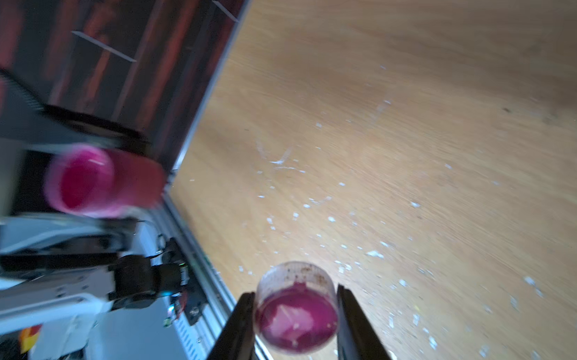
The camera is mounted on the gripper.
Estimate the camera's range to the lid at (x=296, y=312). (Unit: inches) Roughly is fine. 3 inches
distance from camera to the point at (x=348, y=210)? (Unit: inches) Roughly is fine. 14 inches
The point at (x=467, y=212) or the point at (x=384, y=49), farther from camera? the point at (x=384, y=49)
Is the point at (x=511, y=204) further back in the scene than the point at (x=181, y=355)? no
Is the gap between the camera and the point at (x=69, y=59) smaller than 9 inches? no
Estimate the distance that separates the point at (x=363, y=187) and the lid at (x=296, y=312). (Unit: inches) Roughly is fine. 11 inches
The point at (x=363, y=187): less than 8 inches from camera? no
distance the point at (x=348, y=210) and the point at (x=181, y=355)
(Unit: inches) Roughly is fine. 19 inches
